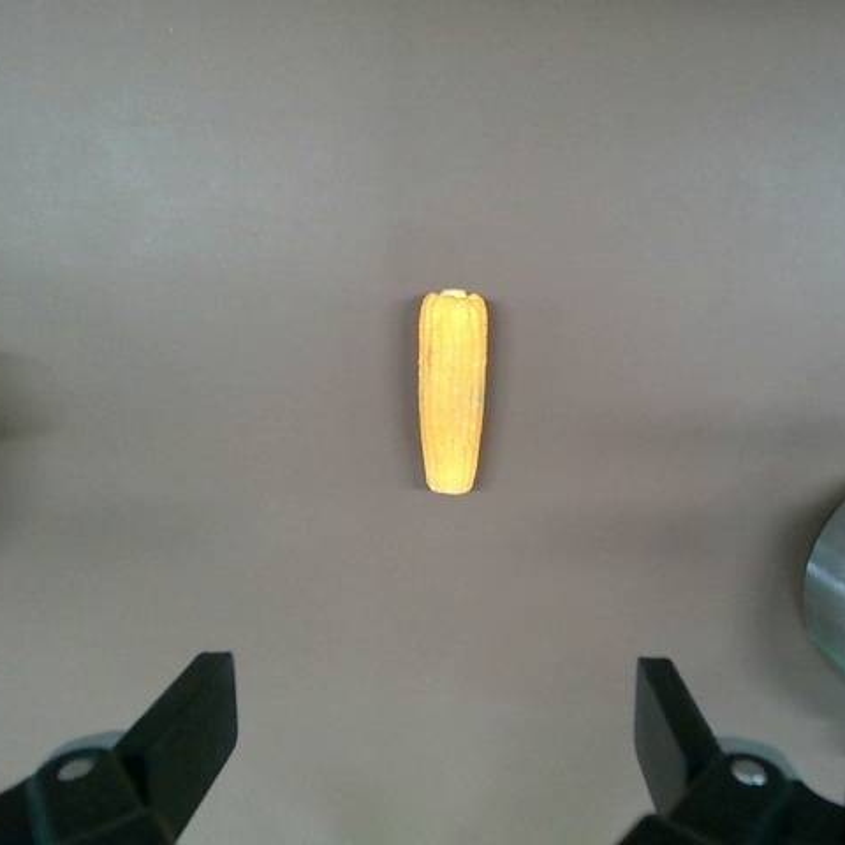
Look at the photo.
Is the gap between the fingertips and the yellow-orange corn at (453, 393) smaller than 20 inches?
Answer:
Yes.
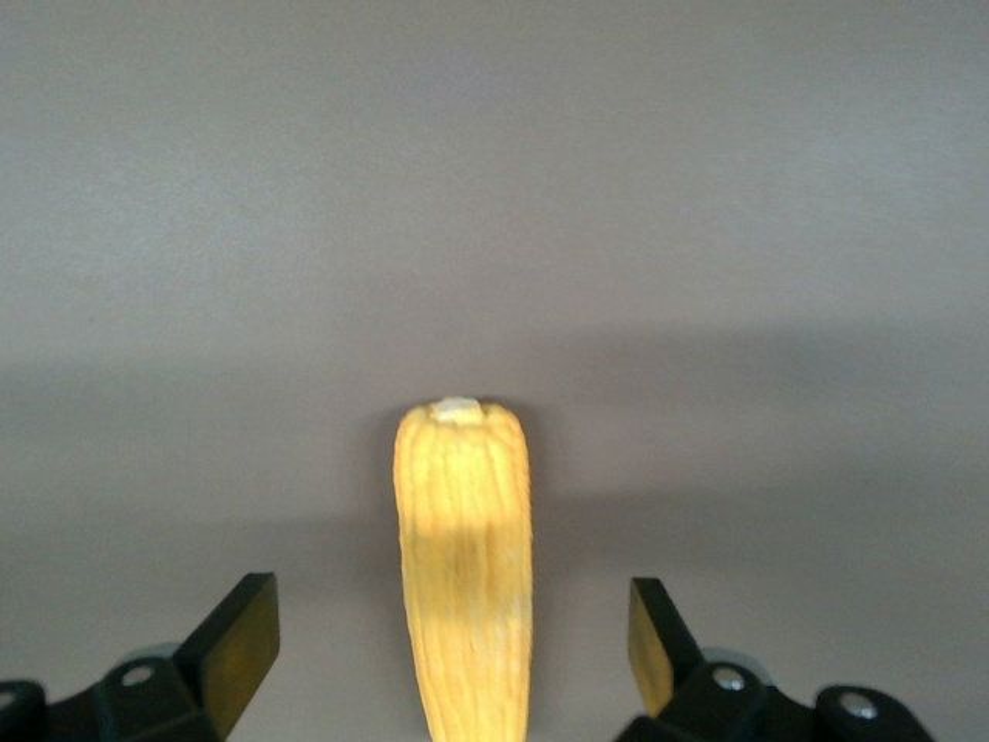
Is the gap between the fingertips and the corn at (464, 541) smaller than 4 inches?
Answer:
Yes.
